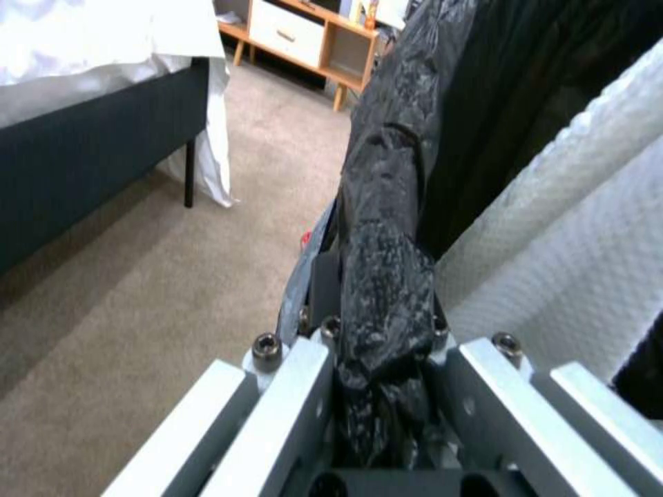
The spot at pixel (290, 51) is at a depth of 208.2 centimetres.
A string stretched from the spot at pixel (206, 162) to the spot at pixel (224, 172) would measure 6.0 centimetres.
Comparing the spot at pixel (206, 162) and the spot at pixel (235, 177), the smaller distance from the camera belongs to the spot at pixel (206, 162).
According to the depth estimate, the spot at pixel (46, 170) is 52.7 centimetres from the camera.
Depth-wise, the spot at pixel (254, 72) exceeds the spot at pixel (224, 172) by 114.9 centimetres.
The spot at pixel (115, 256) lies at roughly 84.3 centimetres from the camera.
